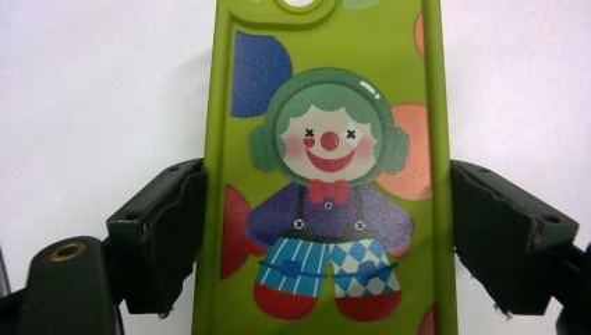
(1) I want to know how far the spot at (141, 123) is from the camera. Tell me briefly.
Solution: The camera is 16.4 cm from the spot at (141, 123).
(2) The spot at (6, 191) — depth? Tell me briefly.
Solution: 15.8 cm or so.
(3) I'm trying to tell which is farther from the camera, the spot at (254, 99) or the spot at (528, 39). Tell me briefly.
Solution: The spot at (528, 39) is the more distant one.
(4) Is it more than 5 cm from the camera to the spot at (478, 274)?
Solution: yes
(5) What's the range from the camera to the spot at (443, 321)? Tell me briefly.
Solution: That's 7.6 cm.
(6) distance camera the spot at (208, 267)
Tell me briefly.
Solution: It's about 7.9 cm away.
